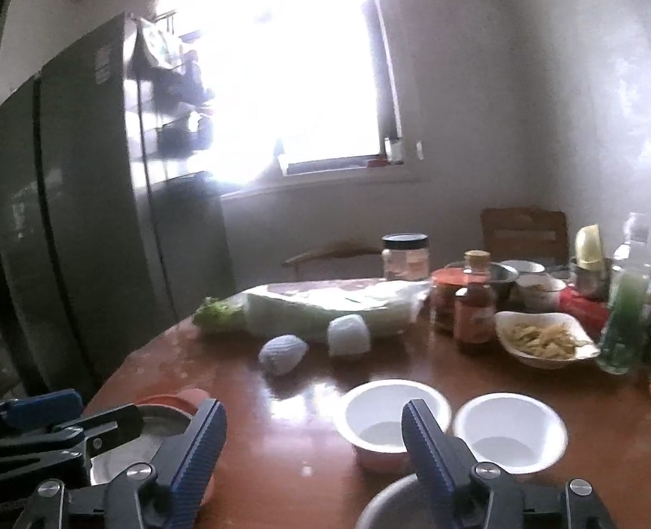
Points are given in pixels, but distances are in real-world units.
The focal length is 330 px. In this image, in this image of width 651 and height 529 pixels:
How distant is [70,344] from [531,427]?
151.1 cm

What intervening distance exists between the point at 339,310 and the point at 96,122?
39.02 inches

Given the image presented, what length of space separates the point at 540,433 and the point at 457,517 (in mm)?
276

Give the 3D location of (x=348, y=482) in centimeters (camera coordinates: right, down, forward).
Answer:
(2.3, 20.2, 26.5)

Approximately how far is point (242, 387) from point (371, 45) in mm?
1597

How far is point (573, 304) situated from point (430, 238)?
3.393ft

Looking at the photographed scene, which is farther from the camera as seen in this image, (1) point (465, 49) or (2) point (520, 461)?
(1) point (465, 49)

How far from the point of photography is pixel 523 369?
40.5 centimetres

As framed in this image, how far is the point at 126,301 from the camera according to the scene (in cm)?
97.5

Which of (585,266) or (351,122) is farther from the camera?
(351,122)

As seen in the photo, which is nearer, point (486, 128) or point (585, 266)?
point (585, 266)

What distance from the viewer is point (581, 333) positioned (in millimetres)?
417

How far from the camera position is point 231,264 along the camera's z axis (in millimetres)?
1587

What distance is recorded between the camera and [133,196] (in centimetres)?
88.1

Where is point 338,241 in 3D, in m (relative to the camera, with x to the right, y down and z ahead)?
(0.060, -0.104, 1.527)

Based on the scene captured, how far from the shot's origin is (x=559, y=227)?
3.853 ft

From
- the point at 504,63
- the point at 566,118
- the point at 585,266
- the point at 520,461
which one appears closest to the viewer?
the point at 520,461

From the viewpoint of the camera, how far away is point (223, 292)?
1.457 meters

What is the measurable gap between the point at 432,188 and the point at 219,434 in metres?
1.492

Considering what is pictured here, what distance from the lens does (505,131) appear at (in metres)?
1.327

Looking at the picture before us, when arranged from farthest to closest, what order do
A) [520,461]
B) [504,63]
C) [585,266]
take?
[504,63], [585,266], [520,461]

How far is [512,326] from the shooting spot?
0.490 m

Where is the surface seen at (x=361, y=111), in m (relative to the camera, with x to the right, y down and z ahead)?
(0.173, -0.740, 1.489)
